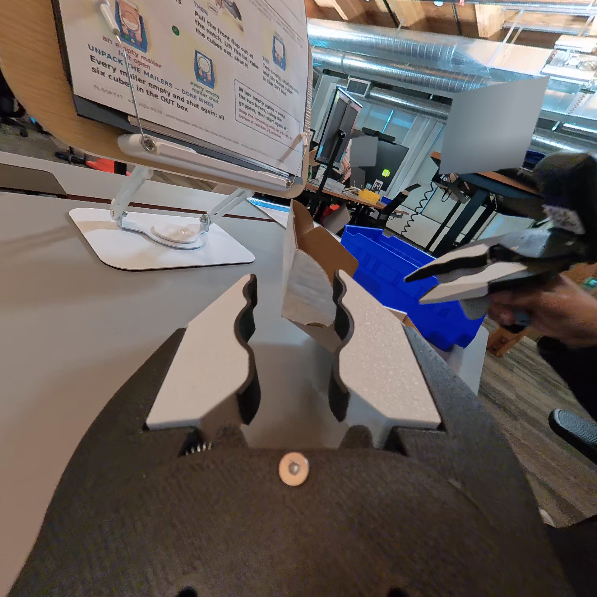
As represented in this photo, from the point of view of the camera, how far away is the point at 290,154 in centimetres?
37.1

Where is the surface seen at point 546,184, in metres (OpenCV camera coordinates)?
(0.242, -0.111, 0.244)

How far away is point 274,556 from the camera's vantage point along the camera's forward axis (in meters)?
0.040

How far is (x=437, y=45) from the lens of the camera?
374.4cm

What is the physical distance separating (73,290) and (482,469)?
0.314 metres

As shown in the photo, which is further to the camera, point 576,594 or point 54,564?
point 576,594

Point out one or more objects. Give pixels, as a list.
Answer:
- blue bin [404,278]

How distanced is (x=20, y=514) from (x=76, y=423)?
44mm

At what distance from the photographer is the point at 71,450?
14.2 centimetres

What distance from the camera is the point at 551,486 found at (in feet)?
4.294

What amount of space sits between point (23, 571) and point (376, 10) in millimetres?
6829

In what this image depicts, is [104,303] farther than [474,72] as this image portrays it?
No

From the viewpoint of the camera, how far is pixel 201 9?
240mm

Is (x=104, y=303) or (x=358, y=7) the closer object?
(x=104, y=303)

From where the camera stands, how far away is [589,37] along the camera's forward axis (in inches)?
113.33

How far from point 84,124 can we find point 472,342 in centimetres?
66.7

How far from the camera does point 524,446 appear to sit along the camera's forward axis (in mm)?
1495

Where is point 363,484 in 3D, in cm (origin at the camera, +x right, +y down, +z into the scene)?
(1.2, 3.6, 4.8)
